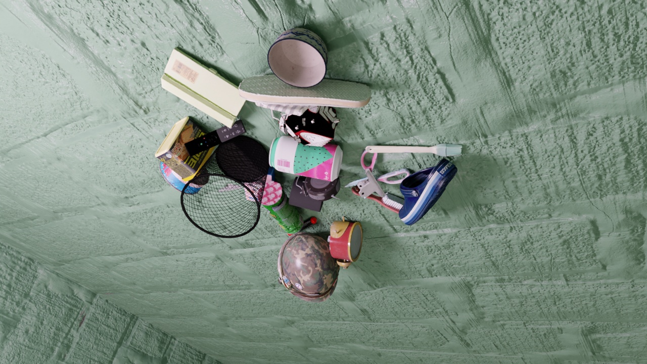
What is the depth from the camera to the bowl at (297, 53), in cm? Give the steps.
Edges: (267, 57), (327, 57)
True span parallel to the image plane ≈ 11.5 cm
Apparent span = 327 - 267 = 60 px
Focal length ≈ 460 px
Distance = focal length · true span / apparent span = 460 · 11.5 / 60 = 88.2 cm
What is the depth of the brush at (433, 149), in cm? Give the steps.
Edges: (365, 149), (461, 149)
True span parallel to the image plane ≈ 22.0 cm
Apparent span = 461 - 365 = 96 px
Distance = focal length · true span / apparent span = 460 · 22.0 / 96 = 105.4 cm
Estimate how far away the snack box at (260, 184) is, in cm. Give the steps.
Edges: (245, 195), (274, 178)
True span parallel to the image plane ≈ 9.6 cm
Apparent span = √((274 - 245)² + (195 - 178)²) = 34 px
Distance = focal length · true span / apparent span = 460 · 9.6 / 34 = 129.9 cm
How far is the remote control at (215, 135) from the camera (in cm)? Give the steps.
Edges: (187, 150), (244, 125)
True span parallel to the image plane ≈ 15.0 cm
Apparent span = √((244 - 187)² + (150 - 125)²) = 62 px
Distance = focal length · true span / apparent span = 460 · 15.0 / 62 = 111.3 cm
